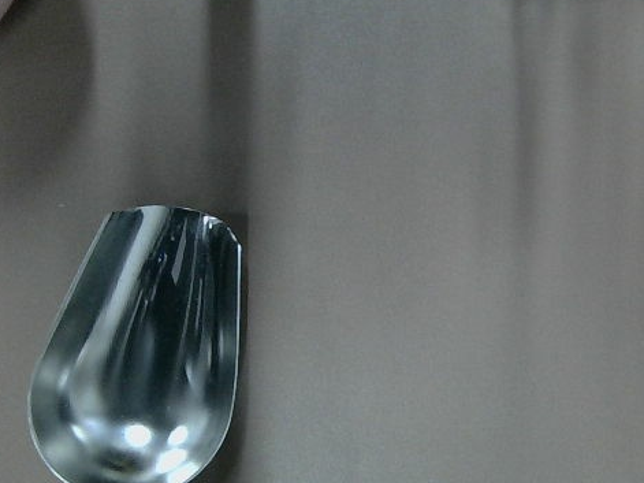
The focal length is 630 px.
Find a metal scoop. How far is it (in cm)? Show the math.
Location: (136, 375)
Edges: (31, 380), (213, 457)
Apparent size = √((213 - 31)² + (457 - 380)²) = 198 px
Physical size ≈ 9.5 cm
Depth = focal length · physical size / apparent size = 630 · 9.5 / 198 = 30.2 cm
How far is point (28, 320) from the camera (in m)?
0.341
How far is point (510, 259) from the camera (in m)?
0.347
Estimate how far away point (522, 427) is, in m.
0.354
